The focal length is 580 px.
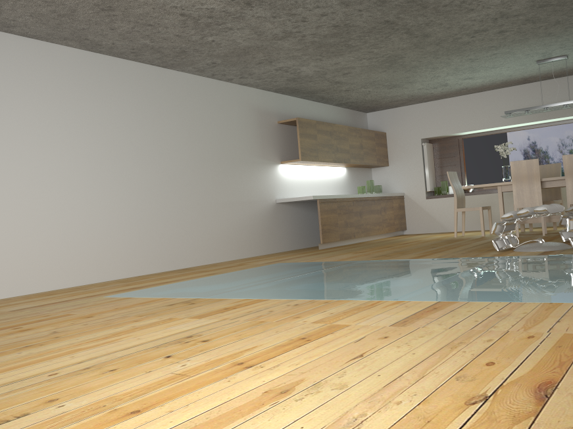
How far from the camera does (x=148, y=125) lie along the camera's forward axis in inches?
269

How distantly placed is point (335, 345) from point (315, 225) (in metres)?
7.36

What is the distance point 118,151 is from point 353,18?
2903 mm

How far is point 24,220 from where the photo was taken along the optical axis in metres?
5.53

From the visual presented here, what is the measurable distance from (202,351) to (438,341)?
0.94 metres

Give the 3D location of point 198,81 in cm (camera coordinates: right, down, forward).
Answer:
(-114, -173, 758)

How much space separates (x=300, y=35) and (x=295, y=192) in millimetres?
3402

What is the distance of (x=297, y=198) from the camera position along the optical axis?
28.1ft

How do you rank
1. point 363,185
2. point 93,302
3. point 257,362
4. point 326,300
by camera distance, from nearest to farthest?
point 257,362 < point 326,300 < point 93,302 < point 363,185

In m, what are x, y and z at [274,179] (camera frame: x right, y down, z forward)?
(-0.19, -0.54, 8.79)

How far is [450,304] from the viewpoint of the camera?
3005mm

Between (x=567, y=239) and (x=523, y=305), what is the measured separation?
385cm

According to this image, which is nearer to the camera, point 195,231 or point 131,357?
point 131,357

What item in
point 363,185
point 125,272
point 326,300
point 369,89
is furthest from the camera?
point 363,185

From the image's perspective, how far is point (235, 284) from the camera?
4.82 metres

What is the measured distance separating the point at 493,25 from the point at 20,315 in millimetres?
5469

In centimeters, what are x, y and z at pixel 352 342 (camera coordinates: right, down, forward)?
(26, 51, 233)

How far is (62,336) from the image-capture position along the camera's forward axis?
10.1ft

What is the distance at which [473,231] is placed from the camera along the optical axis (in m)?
10.1

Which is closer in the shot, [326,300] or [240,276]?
[326,300]

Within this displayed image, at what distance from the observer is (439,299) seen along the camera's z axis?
10.5ft

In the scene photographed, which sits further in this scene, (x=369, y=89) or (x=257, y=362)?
(x=369, y=89)

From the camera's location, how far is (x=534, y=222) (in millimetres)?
8279
